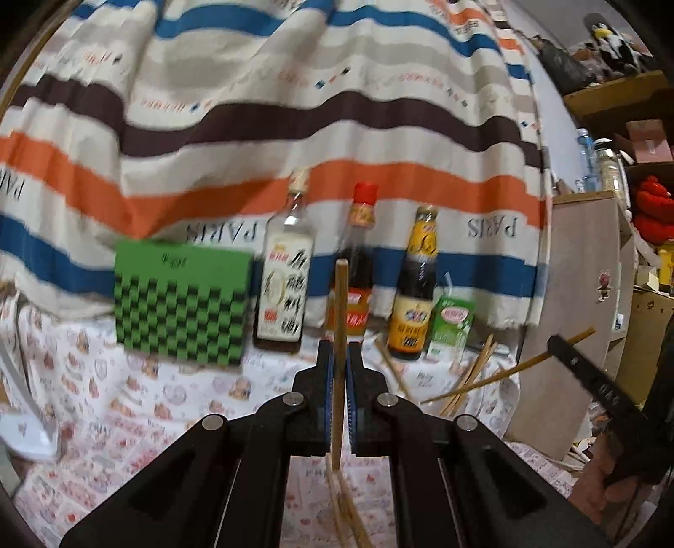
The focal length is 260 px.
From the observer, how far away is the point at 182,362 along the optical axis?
11.10 inches

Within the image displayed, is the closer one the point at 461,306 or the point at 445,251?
the point at 461,306

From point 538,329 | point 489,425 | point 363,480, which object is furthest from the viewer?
point 489,425

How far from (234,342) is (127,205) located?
0.870 ft

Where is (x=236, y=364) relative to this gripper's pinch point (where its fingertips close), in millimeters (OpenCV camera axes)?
(-118, 64, 152)

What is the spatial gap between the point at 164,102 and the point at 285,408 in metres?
0.498

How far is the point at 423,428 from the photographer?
0.064 metres

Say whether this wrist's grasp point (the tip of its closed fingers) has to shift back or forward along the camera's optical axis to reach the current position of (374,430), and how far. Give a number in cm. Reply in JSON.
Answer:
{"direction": "back", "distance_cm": 6.1}

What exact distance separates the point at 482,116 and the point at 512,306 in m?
0.379

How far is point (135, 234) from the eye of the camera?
0.960 ft

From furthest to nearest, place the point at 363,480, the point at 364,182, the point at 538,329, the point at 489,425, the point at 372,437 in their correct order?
the point at 489,425
the point at 538,329
the point at 364,182
the point at 363,480
the point at 372,437

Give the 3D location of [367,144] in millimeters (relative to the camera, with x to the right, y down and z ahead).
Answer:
(54, -231, 391)

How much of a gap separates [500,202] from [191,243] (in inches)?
20.63

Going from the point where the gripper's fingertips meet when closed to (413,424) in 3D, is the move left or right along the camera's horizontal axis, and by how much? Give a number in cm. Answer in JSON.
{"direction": "right", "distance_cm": 2.4}

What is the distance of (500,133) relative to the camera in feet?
1.132

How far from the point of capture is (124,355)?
0.255 m

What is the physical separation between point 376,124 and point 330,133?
0.310 feet

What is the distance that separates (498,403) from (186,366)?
0.602 m

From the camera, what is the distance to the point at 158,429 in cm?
27.5

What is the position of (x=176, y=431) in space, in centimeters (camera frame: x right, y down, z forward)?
(-23.9, 22.6, 28.6)

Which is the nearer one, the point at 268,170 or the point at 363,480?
the point at 363,480

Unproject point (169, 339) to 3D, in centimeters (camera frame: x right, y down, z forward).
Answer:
(-19.7, 6.9, 25.7)

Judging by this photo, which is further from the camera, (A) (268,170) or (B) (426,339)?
(B) (426,339)

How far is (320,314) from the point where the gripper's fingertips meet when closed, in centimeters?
26.6

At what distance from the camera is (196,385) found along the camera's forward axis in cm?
29.0

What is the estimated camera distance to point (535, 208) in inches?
15.48

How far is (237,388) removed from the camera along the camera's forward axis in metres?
0.307
